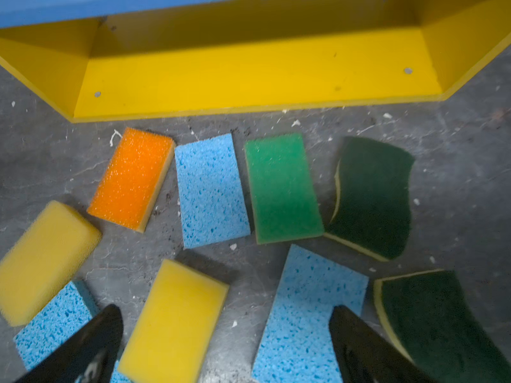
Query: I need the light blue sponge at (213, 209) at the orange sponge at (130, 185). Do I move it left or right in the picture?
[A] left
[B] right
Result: [A] left
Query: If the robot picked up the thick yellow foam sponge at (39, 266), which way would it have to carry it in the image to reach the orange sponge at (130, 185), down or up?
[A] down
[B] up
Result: [B] up
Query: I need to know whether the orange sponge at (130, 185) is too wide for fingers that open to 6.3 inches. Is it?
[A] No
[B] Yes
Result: [A] No
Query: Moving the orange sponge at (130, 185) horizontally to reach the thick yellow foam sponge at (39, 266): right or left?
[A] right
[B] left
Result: [B] left
